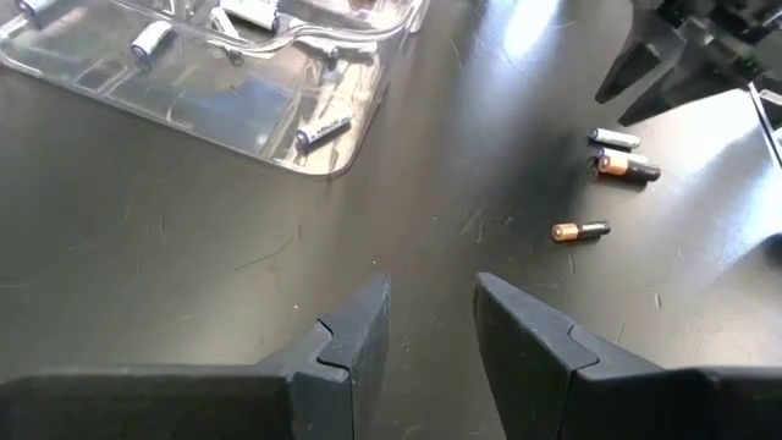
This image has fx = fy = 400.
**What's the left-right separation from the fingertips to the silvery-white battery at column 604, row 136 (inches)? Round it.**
right 6 inches

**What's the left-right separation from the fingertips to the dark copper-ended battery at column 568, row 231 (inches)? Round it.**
right 4 inches

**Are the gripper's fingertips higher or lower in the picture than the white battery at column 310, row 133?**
lower

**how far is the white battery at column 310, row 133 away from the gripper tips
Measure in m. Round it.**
0.18 metres

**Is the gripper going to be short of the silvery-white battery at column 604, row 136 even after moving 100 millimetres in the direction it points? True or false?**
true

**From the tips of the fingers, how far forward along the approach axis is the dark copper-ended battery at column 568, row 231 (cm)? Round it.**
14 centimetres

